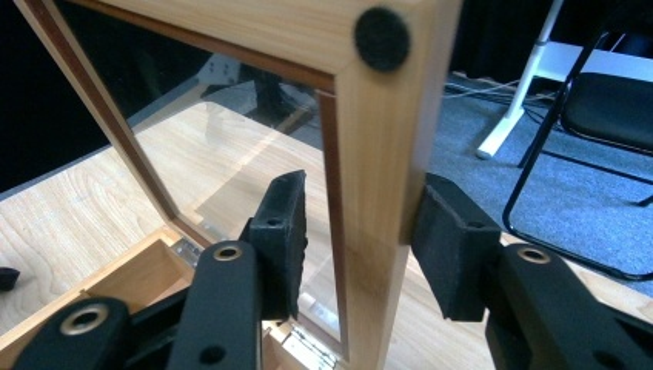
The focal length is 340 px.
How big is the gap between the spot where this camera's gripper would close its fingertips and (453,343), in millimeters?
254

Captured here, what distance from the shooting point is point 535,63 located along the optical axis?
52.56 inches

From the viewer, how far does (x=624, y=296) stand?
0.327 m

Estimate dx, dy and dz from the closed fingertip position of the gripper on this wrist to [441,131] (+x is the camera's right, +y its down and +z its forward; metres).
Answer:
(0.529, -0.253, 1.448)

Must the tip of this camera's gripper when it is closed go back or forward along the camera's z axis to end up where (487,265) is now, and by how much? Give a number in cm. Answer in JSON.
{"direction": "back", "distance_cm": 3.8}

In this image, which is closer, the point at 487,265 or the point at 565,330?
the point at 565,330

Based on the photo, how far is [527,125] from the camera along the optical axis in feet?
5.145

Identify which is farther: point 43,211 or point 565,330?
point 43,211

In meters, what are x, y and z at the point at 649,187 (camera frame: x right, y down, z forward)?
(1.213, 0.010, 1.250)

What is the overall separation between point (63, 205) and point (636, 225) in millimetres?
1565

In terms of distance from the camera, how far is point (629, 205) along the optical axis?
1.191 metres

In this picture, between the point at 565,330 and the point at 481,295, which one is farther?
the point at 481,295

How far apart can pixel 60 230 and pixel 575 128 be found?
43.20 inches

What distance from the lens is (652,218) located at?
1.151m

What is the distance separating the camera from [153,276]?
1.019 ft

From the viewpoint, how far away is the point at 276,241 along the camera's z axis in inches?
2.85

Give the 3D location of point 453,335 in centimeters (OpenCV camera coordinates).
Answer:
(11.6, 13.8, 30.4)

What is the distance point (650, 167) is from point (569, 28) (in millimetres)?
650

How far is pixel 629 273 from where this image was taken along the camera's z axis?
1005 mm

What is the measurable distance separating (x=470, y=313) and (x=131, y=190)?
1.572 ft

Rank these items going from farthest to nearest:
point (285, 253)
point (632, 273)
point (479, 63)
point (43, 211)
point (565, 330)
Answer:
1. point (479, 63)
2. point (632, 273)
3. point (43, 211)
4. point (285, 253)
5. point (565, 330)

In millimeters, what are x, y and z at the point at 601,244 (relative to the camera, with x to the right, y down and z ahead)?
(899, 195, 1084)

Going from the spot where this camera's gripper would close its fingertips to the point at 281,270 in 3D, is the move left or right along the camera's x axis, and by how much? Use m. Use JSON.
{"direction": "left", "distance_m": 0.019}

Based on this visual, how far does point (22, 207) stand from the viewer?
0.433 m

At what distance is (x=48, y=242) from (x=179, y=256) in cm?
22.4

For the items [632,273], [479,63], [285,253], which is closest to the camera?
[285,253]

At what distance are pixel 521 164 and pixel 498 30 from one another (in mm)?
763
